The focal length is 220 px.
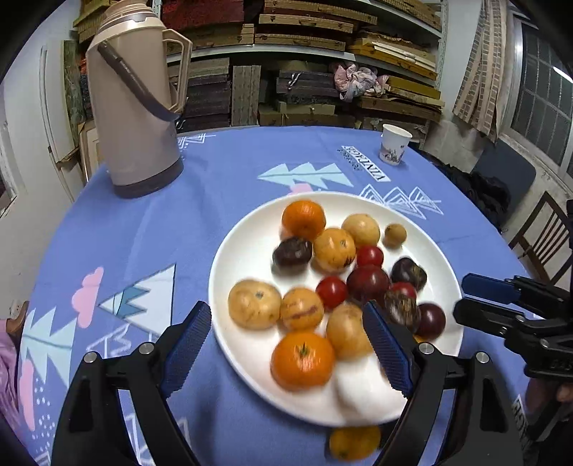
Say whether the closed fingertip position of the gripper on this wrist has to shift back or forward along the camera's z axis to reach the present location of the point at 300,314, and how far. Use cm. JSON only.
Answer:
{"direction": "forward", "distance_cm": 2.6}

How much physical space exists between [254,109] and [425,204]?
1180 millimetres

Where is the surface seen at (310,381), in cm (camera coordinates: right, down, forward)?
(1.5, 9.1, 12.5)

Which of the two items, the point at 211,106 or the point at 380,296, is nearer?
the point at 380,296

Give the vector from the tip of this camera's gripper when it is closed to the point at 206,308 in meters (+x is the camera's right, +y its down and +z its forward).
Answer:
(-0.043, 0.000, -0.022)

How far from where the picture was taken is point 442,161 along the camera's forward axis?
1321 mm

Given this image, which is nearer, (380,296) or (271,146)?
(380,296)

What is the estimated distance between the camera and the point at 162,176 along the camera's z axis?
1.098ft

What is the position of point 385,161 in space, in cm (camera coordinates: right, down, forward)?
(23.1, -19.5, 45.7)

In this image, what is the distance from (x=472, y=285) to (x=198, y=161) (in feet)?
1.569

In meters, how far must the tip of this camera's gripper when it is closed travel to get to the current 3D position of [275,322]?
0.047

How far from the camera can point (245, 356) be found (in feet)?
0.482

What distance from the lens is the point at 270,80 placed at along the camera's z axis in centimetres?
118.3

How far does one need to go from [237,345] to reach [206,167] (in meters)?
0.346

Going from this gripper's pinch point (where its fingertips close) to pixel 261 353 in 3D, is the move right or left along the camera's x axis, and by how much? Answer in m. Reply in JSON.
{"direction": "left", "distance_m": 0.020}

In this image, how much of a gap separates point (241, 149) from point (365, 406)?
1.583ft

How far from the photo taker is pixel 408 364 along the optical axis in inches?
2.50

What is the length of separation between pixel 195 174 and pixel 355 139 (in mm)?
432

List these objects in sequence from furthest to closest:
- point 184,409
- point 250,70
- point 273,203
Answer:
point 250,70 > point 273,203 > point 184,409

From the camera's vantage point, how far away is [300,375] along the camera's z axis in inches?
4.90

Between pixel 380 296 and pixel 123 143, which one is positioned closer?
pixel 380 296

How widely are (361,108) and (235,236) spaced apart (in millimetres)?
1331

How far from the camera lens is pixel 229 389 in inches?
5.81

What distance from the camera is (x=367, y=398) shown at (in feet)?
0.444

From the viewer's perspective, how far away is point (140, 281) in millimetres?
210

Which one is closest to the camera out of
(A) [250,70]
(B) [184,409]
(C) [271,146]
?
(B) [184,409]

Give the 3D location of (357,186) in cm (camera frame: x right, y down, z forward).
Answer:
(12.5, -10.1, 36.6)
